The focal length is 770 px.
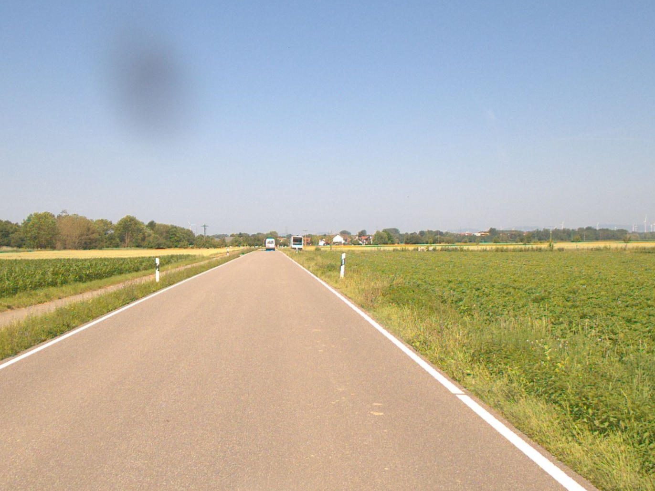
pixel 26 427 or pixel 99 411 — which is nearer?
pixel 26 427

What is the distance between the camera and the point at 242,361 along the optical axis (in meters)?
9.70

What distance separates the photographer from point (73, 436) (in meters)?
6.18

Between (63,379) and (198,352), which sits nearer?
(63,379)

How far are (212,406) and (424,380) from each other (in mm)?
2638

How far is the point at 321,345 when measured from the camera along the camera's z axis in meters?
11.3

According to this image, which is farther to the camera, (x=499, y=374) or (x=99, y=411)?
(x=499, y=374)

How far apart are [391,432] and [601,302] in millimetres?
13006

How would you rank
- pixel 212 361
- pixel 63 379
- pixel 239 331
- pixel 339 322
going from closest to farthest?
pixel 63 379 → pixel 212 361 → pixel 239 331 → pixel 339 322

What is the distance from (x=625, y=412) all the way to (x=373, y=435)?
191cm

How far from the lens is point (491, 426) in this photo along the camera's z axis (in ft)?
21.7

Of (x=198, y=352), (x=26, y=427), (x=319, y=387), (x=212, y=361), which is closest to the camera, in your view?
(x=26, y=427)

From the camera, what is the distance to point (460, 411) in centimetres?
710

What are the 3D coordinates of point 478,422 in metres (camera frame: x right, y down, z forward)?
(1.30, 1.46, 6.74)

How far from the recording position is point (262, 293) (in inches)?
883

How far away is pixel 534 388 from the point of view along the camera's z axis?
7436 millimetres

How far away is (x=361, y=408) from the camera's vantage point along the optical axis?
7.14 m

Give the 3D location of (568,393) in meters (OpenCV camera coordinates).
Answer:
(2.10, 1.23, 6.86)

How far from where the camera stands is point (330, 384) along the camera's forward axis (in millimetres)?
8194

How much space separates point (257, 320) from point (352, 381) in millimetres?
6306

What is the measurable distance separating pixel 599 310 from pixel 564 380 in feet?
29.1

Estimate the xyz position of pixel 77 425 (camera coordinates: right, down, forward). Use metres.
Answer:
(-2.17, 1.49, 6.60)

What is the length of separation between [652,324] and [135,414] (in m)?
9.49
